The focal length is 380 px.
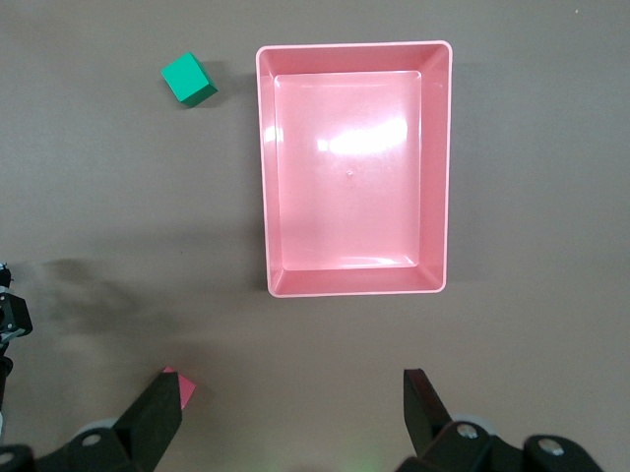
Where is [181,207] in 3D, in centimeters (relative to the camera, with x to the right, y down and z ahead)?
(-21.2, -4.6, 59.3)

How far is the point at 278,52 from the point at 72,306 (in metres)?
0.52

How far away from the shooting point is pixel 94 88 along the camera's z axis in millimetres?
561

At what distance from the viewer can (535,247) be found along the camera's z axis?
0.60 meters

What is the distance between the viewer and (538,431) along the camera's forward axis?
661 millimetres

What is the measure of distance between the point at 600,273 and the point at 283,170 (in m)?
0.54

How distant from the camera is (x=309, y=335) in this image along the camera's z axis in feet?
2.07

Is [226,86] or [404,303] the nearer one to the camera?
[226,86]

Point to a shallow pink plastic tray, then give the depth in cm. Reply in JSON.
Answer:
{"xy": [352, 167], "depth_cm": 58.2}

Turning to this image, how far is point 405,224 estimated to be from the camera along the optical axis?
59.7 centimetres

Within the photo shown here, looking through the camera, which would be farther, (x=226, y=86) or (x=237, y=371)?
(x=237, y=371)

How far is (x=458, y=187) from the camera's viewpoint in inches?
23.07

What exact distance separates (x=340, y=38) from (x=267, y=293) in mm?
402

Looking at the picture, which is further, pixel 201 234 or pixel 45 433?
pixel 45 433

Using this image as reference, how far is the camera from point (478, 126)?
0.57 metres

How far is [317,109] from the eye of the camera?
567mm

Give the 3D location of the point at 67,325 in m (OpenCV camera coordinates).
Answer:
(-0.416, 0.147, 0.628)

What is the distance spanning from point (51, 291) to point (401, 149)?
60.5cm
